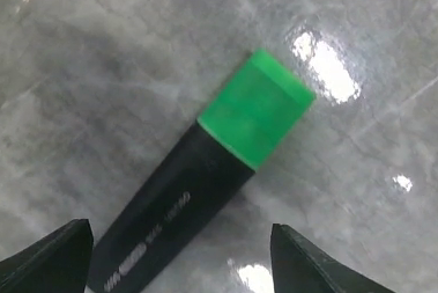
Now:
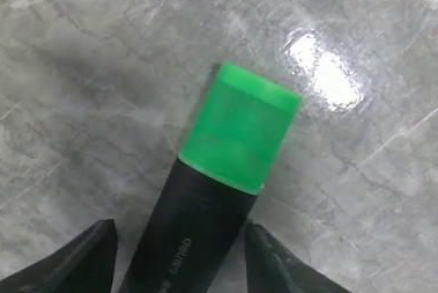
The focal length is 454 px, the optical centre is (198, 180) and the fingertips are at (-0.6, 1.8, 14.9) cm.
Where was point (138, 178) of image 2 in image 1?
[154, 145]
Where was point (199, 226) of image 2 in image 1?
[200, 184]
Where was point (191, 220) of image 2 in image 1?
[194, 178]
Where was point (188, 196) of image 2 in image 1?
[200, 158]
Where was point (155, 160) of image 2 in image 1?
[170, 128]
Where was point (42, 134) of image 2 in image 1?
[69, 103]
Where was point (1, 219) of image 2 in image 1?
[30, 180]
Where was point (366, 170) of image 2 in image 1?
[360, 142]
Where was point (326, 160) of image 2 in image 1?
[324, 132]
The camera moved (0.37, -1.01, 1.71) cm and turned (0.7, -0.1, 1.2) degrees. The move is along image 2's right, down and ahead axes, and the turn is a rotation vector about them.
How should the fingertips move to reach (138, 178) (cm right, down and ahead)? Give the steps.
Same point in image 1: (154, 145)
Lens distortion: small
Without the rotation = (154, 145) rotated by (-0.7, 0.1, -1.2) degrees = (154, 151)
Disparity in y = 151 - 178 = -27 px
Pixels from centre = 151 - 180 = -29 px
Depth = (focal length * move down - pixels from centre * move ahead) / disparity = (454 * (-1.01) - (-29) * 1.71) / (-27) = (-458.54 - (-49.59)) / (-27) = -408.95 / (-27) = 15.1 cm
Right of the camera = (x - centre x) * depth / focal length = (138 - 198) * 15.1 / 454 = -2.0 cm
Down from the camera = (y - centre y) * depth / focal length = (178 - 180) * 15.1 / 454 = -0.1 cm
From the fingertips = (right, down, depth) - fingertips = (-2.0, -0.1, 15.1) - (-0.6, 1.8, 14.9) = (-1.4, -1.9, 0.2) cm
Between the fingers? maybe
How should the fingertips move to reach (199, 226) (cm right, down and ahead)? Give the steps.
Same point in image 1: (200, 184)
Lens distortion: small
Without the rotation = (200, 184) rotated by (-0.7, 0.1, -1.2) degrees = (201, 189)
Disparity in y = 189 - 226 = -37 px
Pixels from centre = 189 - 180 = 9 px
Depth = (focal length * move down - pixels from centre * move ahead) / disparity = (454 * (-1.01) - 9 * 1.71) / (-37) = (-458.54 - 15.39) / (-37) = -473.93 / (-37) = 12.8 cm
Right of the camera = (x - centre x) * depth / focal length = (199 - 198) * 12.8 / 454 = 0.0 cm
Down from the camera = (y - centre y) * depth / focal length = (226 - 180) * 12.8 / 454 = 1.3 cm
From the fingertips = (right, down, depth) - fingertips = (0.0, 1.3, 12.8) - (-0.6, 1.8, 14.9) = (0.6, -0.5, -2.1) cm
Between the fingers? no
